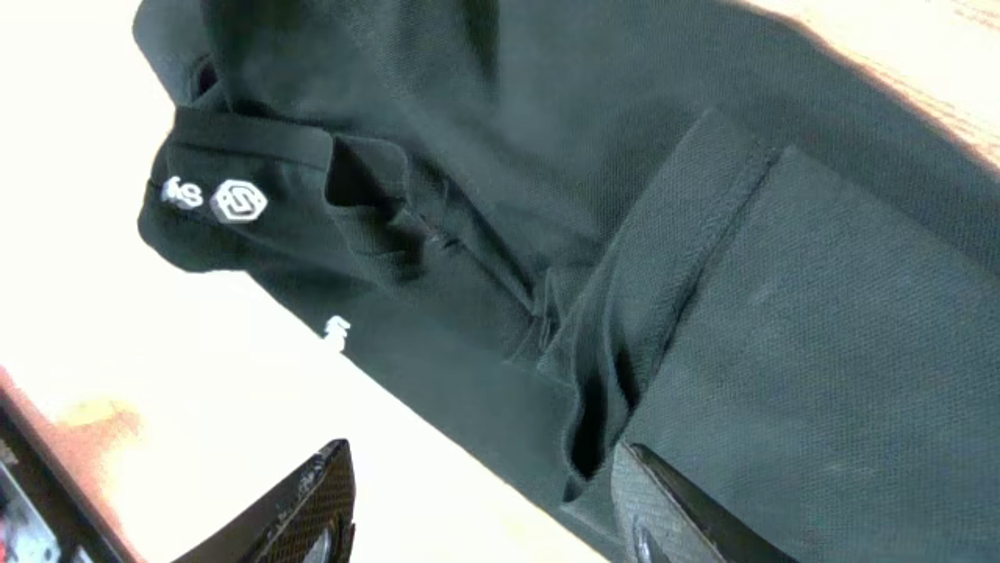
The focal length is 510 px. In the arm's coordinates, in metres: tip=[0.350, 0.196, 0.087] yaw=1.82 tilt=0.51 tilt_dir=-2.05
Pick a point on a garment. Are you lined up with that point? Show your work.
Garment: at (644, 241)
Spot straight below the gripper: (578, 374)
Gap right in the image ~ 0.019 m
Gap up in the image ~ 0.041 m
Image right, in the arm's axes = (cos(yaw), sin(yaw)) = (cos(1.82), sin(1.82)) = (-0.247, 0.969)
Image up, in the arm's axes = (-sin(yaw), cos(yaw)) = (-0.969, -0.247)
Move = gap right * image right + gap up * image up = 0.019 * (-0.247, 0.969) + 0.041 * (-0.969, -0.247) = (-0.044, 0.008) m
New position = tip + move = (0.350, 0.196) + (-0.044, 0.008) = (0.306, 0.204) m
Distance to move = sqrt((-0.044)**2 + 0.008**2) = 0.045 m
Lined up (within 0.02 m)? 0.045 >= 0.02, so no
